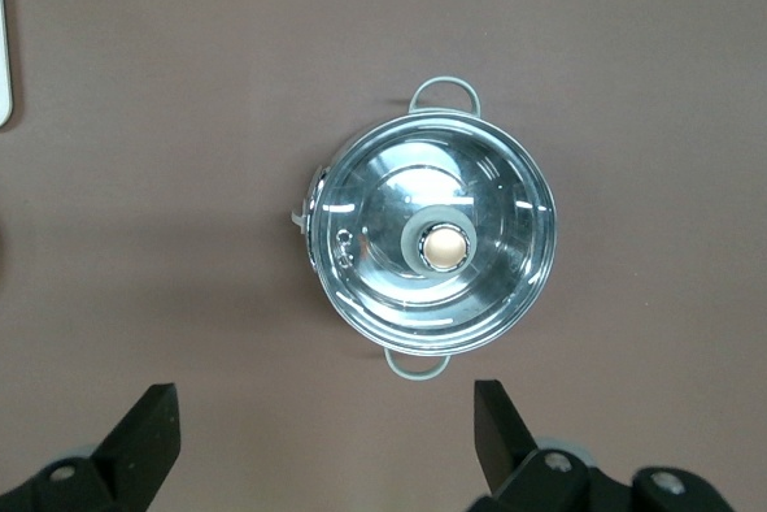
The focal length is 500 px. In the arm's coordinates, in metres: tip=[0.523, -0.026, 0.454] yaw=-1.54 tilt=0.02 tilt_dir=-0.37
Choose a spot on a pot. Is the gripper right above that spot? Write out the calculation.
Pot: pixel (434, 242)
Spot straight below the gripper: (343, 229)
Offset right in the image ≈ 0.081 m
Offset up in the image ≈ 0.001 m
Image right, in the arm's axes = (cos(yaw), sin(yaw)) = (cos(-1.54), sin(-1.54)) = (0.031, -1.000)
Image up, in the arm's axes = (-sin(yaw), cos(yaw)) = (1.000, 0.031)
Move = offset right × image right + offset up × image up = 0.081 × (0.031, -1.000) + 0.001 × (1.000, 0.031) = (0.004, -0.081) m
Target = tip + move = (0.523, -0.026) + (0.004, -0.081) = (0.527, -0.107) m
Distance to move = √(0.004² + (-0.081)²) = 0.081 m
Lined up (within 0.02 m)? 0.081 ≥ 0.02, so no
